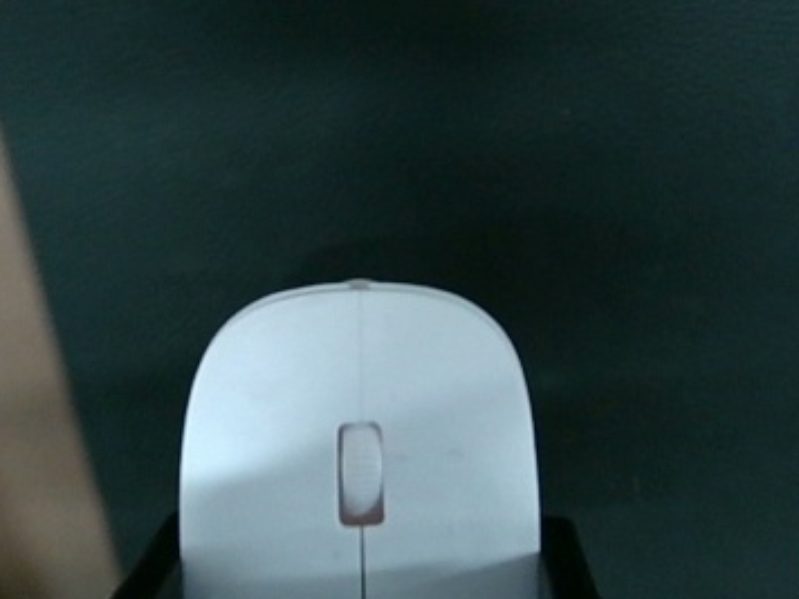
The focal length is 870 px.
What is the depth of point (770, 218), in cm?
17.2
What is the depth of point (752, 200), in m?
0.170
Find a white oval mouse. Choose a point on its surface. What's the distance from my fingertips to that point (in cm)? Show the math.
Where the fingertips would meet: pixel (367, 558), depth ~ 16.4 cm
White oval mouse: pixel (362, 490), depth ~ 13.7 cm
Ahead = object depth - fingertip depth = 13.7 - 16.4 = -2.7 cm
Right of the fingertips ~ 0.1 cm
Down from the fingertips ~ -2.1 cm
Distance = sqrt(ahead**2 + right**2 + down**2) = sqrt((-2.7)**2 + 0.1**2 + (-2.1)**2) = 3.4 cm
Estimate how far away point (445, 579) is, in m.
0.137
